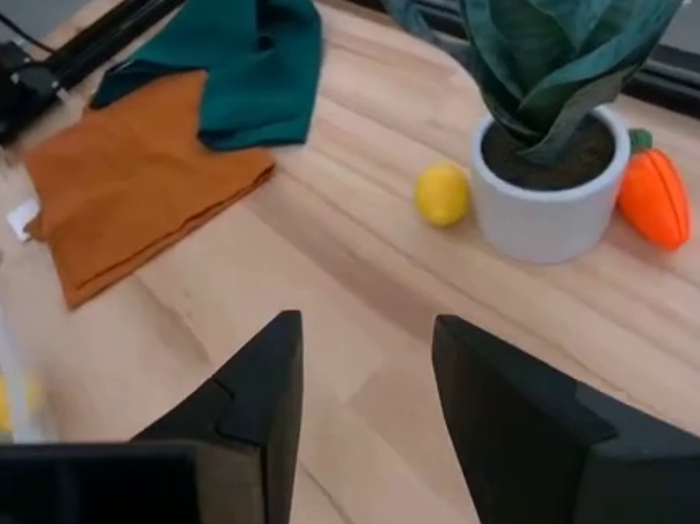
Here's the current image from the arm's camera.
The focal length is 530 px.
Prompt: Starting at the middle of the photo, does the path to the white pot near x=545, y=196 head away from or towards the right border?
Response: towards

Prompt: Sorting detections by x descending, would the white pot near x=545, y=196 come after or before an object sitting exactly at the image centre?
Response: before

